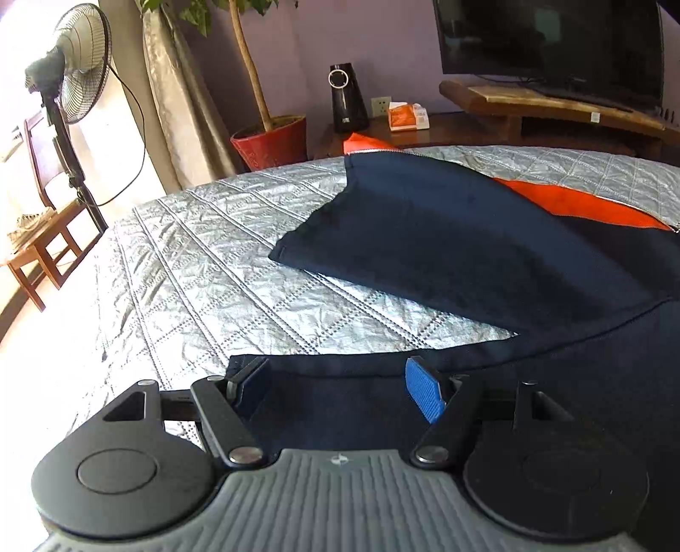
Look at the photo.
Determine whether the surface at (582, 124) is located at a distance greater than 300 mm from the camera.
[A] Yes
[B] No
A
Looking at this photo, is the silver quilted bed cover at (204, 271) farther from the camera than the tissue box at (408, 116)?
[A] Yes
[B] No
B
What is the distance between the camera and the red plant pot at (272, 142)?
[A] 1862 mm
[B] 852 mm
B
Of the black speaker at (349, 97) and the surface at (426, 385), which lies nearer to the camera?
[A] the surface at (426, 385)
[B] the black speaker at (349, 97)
A
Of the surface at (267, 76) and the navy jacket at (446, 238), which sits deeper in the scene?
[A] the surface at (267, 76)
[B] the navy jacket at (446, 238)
A
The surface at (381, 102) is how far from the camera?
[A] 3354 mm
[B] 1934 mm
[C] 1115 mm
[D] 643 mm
C
